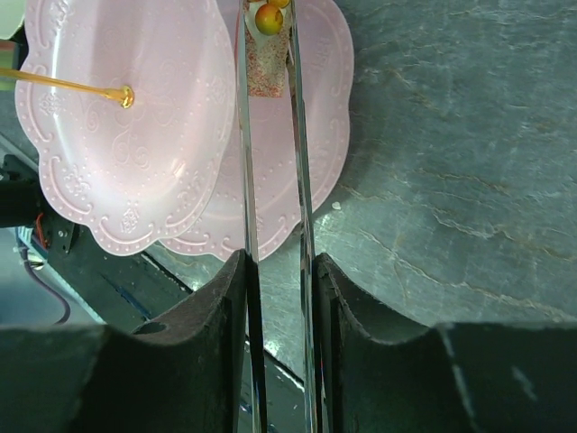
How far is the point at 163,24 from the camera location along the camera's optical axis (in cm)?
20.5

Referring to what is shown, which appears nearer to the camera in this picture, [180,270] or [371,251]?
[371,251]

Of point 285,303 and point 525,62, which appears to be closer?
point 525,62

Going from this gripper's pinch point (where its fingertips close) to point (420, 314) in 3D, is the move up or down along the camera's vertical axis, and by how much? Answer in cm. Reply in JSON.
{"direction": "down", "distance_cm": 5.2}

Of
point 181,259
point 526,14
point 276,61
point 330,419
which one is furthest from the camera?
point 181,259

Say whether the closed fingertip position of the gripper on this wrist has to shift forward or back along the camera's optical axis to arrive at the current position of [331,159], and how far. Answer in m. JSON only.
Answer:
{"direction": "forward", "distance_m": 0.108}

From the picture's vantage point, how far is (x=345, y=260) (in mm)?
277

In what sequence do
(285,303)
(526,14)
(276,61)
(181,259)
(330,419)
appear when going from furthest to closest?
(181,259), (285,303), (526,14), (276,61), (330,419)

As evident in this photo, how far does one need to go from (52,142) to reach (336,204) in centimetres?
22.2

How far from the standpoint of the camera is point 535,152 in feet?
0.690

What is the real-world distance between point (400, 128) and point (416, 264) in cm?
9.7

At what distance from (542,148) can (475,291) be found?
0.320 feet

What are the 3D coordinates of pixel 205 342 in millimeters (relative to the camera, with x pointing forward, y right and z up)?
(62, -14, -22)

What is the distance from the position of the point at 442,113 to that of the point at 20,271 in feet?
2.035

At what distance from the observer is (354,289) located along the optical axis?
0.102 meters

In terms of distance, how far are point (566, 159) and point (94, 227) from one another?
0.307 meters

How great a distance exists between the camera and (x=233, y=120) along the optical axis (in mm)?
184

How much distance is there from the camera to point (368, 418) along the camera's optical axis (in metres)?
0.065

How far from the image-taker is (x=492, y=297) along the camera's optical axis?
0.228m

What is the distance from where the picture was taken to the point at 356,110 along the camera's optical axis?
0.263m

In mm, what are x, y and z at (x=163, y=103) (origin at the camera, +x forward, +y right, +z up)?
(215, -75, 70)

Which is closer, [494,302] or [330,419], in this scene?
[330,419]

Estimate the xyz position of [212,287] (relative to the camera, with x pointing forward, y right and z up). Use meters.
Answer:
(0.104, -0.022, -0.020)

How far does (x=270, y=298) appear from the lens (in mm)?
316

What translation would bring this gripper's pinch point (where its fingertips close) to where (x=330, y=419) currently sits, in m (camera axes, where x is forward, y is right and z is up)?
(-0.051, 0.014, -0.039)

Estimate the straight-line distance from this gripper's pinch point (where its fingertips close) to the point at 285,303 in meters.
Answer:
0.169

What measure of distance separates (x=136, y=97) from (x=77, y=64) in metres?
0.063
